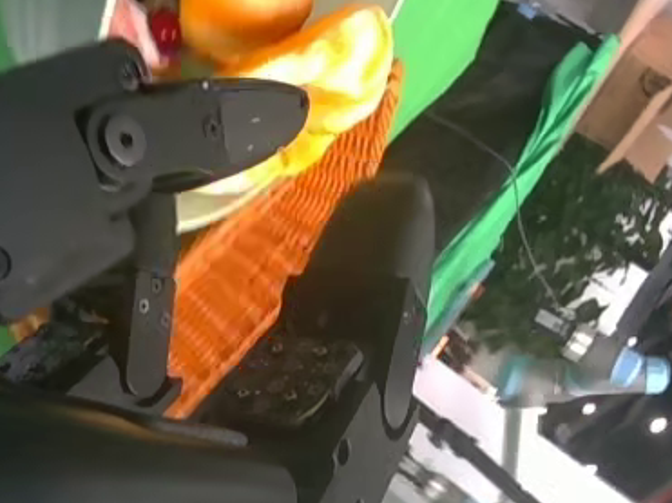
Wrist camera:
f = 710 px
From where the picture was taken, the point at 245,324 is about 1.6 ft away.
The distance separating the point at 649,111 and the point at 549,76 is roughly 3.7 ft.
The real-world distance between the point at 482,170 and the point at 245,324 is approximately 2.5 ft.
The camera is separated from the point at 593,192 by 14.4 ft.
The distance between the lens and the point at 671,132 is 8.0 ft.
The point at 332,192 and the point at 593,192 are 13.6 ft apart.
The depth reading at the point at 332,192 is 1.8 ft.
